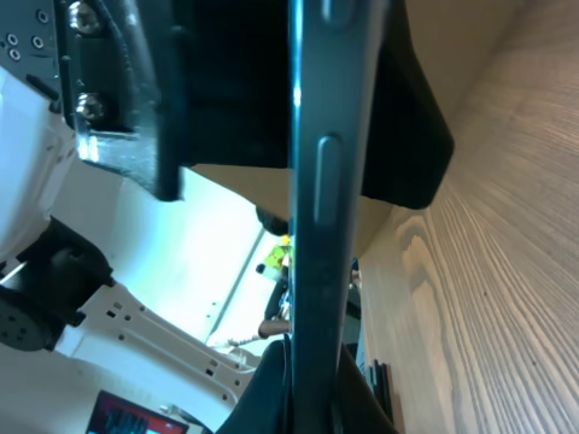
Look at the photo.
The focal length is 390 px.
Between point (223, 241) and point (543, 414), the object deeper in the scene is point (223, 241).
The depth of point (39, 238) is 35 centimeters.
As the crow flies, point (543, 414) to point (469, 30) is 67 centimeters.
